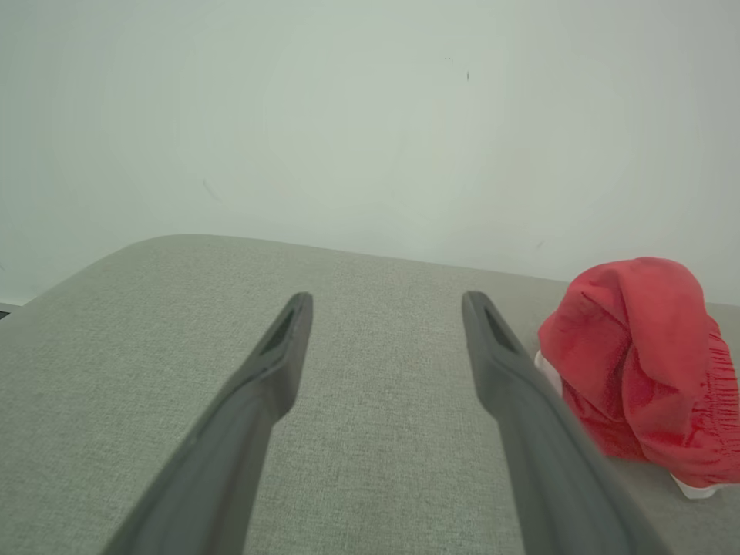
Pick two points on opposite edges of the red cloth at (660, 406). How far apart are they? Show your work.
Actual span ≈ 14.5 cm
Edges: (597, 267), (697, 486)
Span in the image = √((697 − 597)² + (486 − 267)²) = 241 px
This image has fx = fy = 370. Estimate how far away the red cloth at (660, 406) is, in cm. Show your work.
Distance = focal length × actual span ÷ span in the image = 370 × 14.5 ÷ 241 = 22.3 cm
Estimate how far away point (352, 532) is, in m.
0.194
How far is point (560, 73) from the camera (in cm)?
54.8
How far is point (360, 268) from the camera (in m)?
0.456
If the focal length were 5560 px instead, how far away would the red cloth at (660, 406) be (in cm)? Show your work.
Distance = focal length × actual span ÷ span in the image = 5560 × 14.5 ÷ 241 = 334.5 cm
